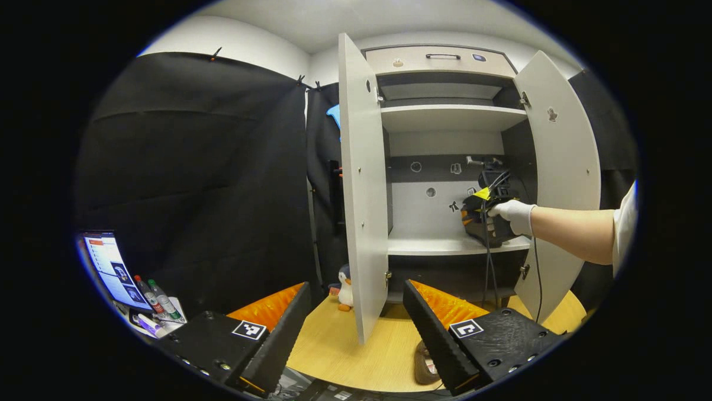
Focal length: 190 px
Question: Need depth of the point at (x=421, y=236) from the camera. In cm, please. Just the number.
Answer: 61.8

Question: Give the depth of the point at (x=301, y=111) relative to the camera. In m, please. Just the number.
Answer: 0.953

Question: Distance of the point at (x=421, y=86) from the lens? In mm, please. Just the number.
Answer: 516

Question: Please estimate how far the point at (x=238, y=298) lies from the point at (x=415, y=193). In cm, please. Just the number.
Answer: 96.1

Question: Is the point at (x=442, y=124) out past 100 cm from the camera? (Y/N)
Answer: N

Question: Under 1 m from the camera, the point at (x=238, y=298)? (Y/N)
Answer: Y

